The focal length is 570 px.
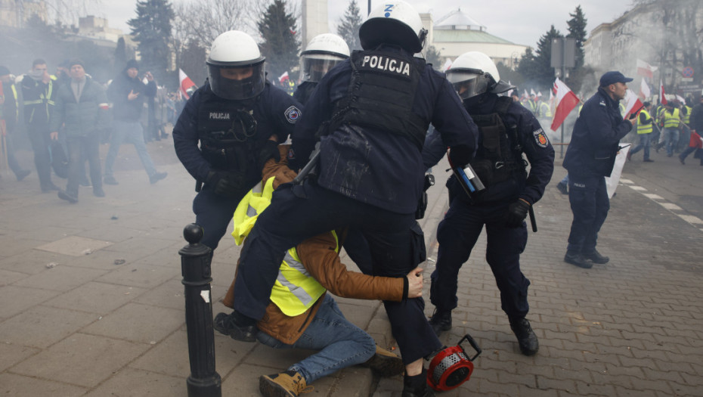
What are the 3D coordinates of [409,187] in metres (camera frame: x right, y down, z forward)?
(0.27, -0.05, 2.68)

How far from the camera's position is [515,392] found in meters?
3.30

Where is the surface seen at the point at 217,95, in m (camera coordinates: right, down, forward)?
(-0.86, -0.66, 3.67)

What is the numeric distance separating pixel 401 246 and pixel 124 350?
5.77 ft

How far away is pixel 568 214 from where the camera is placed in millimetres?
8820

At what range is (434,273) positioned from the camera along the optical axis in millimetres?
4102

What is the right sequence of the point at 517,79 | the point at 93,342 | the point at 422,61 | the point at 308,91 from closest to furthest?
the point at 422,61 < the point at 93,342 < the point at 308,91 < the point at 517,79

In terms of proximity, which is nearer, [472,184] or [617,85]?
[472,184]

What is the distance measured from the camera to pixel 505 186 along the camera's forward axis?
3.76 metres

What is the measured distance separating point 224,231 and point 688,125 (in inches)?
710

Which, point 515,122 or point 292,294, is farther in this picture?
point 515,122

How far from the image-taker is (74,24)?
973 inches

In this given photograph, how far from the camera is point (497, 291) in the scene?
5086 mm

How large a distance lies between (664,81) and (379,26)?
5237 centimetres

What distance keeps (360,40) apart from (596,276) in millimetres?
4016

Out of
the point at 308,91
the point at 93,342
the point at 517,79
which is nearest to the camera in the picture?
the point at 93,342

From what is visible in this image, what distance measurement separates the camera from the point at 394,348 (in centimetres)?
392

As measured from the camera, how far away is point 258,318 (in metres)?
2.91

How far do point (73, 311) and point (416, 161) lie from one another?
8.67 ft

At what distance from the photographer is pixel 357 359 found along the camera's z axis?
10.1 ft

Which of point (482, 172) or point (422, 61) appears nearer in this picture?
point (422, 61)

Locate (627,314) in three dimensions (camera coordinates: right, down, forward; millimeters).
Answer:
(2199, 923, 4566)

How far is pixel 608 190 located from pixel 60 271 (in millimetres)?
6006
